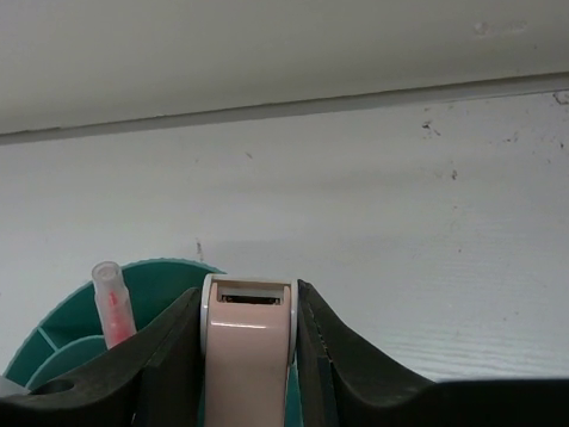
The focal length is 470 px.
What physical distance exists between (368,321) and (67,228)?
264mm

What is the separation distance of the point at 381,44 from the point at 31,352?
0.286 m

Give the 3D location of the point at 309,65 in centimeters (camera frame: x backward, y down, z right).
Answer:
(-35.9, -11.1, 1.8)

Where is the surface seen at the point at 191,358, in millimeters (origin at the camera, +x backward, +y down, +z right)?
(-103, 32, -21)

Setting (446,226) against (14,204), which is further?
(14,204)

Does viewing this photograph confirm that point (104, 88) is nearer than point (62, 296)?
No

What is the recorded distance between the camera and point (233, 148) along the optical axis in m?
0.375

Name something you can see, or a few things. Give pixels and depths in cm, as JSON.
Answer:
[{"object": "pink eraser", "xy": [246, 410], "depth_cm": 12.3}]

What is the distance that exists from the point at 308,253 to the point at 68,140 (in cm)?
28.9

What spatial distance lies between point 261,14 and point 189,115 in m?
0.127

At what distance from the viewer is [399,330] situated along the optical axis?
25.9 centimetres

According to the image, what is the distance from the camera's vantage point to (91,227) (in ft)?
1.247

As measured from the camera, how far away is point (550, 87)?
1.048ft

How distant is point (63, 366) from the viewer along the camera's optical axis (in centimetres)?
18.0

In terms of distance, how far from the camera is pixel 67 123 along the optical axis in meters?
0.479

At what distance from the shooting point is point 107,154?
0.423m

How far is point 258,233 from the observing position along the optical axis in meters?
0.324

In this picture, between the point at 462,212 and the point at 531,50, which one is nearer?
the point at 462,212
